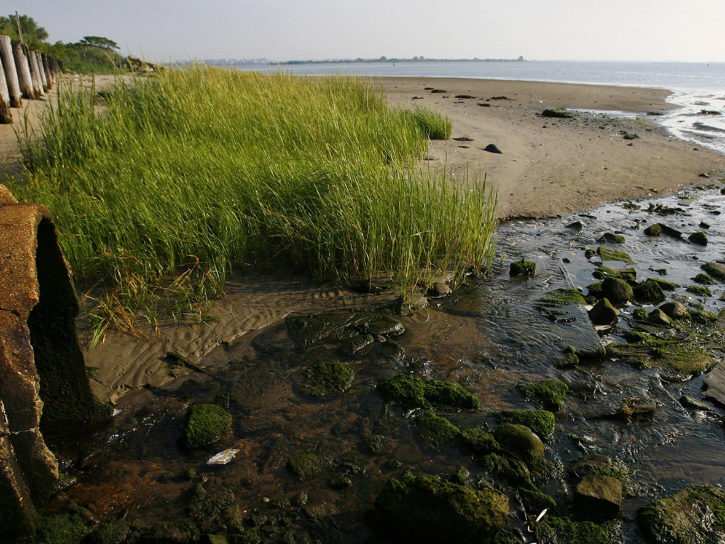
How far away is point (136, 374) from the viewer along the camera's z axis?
3348 mm

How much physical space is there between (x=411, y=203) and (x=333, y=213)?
659 millimetres

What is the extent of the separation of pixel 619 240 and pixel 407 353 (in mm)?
3449

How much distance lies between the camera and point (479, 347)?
3.68 m

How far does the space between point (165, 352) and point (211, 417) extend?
866 mm

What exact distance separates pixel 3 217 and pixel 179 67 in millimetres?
9160

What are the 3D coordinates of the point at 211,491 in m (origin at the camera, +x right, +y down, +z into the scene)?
(-0.66, 0.96, 2.44)

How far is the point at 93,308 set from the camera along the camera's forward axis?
3817 millimetres

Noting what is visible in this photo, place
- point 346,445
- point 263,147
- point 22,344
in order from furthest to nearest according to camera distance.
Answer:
1. point 263,147
2. point 346,445
3. point 22,344

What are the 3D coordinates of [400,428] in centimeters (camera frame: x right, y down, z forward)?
(20, 81, 286)

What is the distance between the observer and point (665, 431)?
2848 millimetres

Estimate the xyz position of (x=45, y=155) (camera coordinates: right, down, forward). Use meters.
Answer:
(-3.17, -1.17, 5.73)

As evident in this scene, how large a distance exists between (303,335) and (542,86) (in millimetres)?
27902

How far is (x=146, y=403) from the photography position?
310cm

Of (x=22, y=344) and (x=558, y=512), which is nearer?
(x=22, y=344)

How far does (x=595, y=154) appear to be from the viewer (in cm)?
1013

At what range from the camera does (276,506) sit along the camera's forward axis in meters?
2.35

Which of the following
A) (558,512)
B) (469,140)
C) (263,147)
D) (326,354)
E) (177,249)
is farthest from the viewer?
(469,140)

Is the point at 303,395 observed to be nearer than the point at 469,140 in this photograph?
Yes

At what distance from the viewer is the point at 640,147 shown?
10881mm

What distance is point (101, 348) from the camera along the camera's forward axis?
3527mm

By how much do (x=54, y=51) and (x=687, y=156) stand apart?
1163 inches
